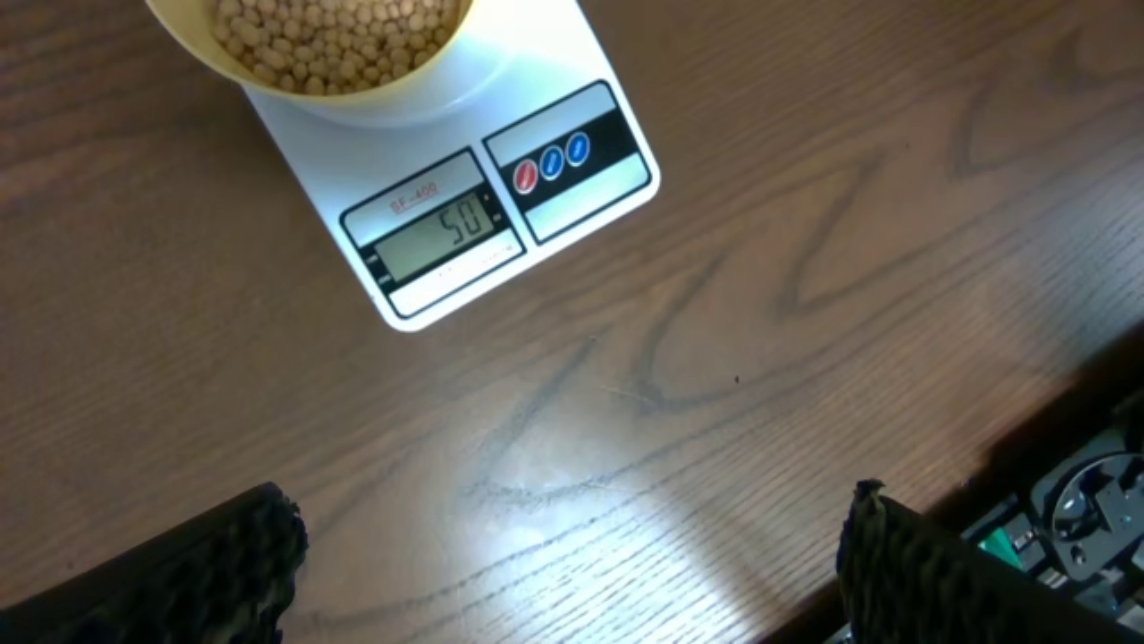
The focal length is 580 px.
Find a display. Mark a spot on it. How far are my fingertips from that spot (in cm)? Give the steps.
Where the fingertips would meet: pixel (571, 528), depth ≈ 9.5 cm
Display: pixel (451, 229), depth ≈ 26.9 cm
Forward = object depth - fingertip depth = 26.9 - 9.5 = 17.4 cm
Right of the fingertips ≈ -5.7 cm
Down from the fingertips ≈ -7.7 cm
Straight-line distance = sqrt(forward^2 + right^2 + down^2) = sqrt(17.4^2 + (-5.7)^2 + (-7.7)^2) = 19.9 cm
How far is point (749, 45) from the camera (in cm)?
31.6
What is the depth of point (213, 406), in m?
0.27
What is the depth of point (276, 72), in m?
0.23
